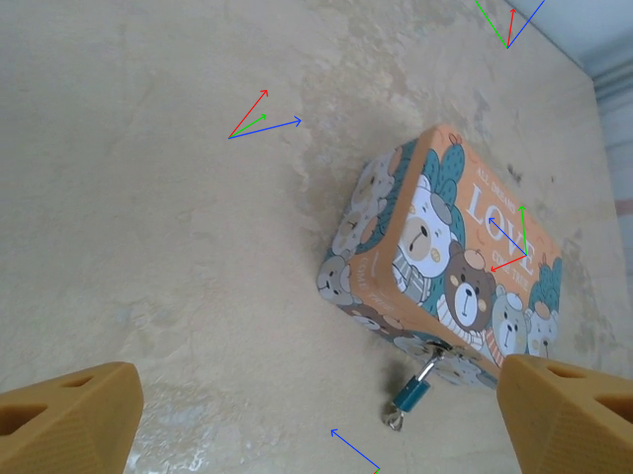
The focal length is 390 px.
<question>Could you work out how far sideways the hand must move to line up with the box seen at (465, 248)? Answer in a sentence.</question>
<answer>Taken left-right from the claw, the box seen at (465, 248) is located 9.5 cm to the right.</answer>
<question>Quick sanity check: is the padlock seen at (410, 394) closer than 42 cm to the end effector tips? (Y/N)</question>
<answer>Y</answer>
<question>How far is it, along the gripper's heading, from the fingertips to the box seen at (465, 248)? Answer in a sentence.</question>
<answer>In the gripper's forward direction, the gap from the tips to the box seen at (465, 248) measures 14.7 cm.</answer>
